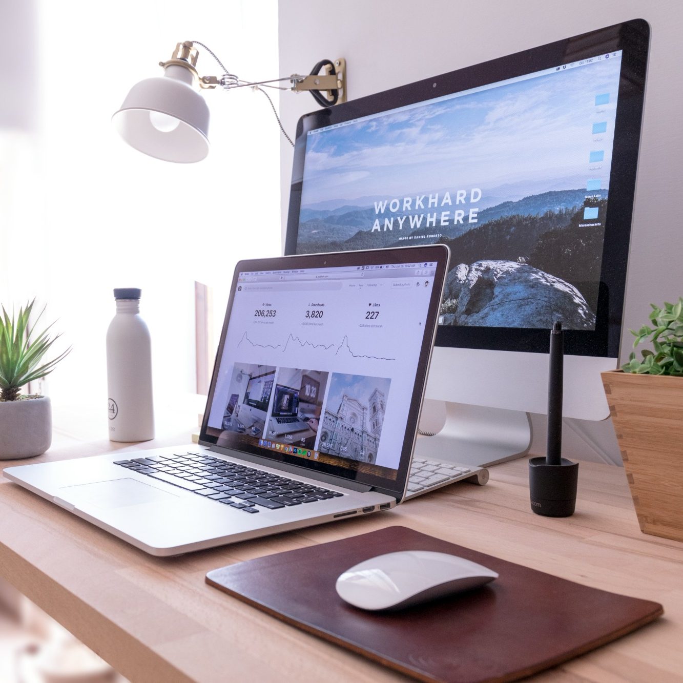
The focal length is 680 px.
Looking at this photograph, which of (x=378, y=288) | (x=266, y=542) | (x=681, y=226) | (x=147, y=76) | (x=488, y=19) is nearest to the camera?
(x=266, y=542)

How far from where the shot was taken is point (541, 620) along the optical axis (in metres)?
0.40

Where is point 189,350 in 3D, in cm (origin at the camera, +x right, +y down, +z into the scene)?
(-55, 3, 246)

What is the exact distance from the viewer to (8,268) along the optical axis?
235cm

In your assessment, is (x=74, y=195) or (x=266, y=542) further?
(x=74, y=195)

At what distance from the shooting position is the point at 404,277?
0.73m

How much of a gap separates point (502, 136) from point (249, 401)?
1.51ft

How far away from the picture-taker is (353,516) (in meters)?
0.63

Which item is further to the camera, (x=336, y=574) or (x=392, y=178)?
(x=392, y=178)

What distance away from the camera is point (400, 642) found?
0.37 metres

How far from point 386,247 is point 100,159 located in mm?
1790

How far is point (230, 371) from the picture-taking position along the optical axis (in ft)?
2.93

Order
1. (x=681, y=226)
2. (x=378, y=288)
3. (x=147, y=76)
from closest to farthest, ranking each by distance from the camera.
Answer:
(x=378, y=288) → (x=681, y=226) → (x=147, y=76)

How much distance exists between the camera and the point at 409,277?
728 millimetres

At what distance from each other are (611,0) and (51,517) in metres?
0.98

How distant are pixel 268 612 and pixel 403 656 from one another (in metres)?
0.11

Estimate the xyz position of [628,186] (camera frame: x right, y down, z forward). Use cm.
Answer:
(31, -16, 72)

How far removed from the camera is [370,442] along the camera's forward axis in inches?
27.3

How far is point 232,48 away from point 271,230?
20.2 inches

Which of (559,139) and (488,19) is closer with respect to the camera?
(559,139)

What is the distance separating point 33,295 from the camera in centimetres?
240

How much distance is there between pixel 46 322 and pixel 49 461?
1.67 m

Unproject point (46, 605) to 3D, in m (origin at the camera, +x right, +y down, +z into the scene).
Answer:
(-0.22, 0.20, 0.50)
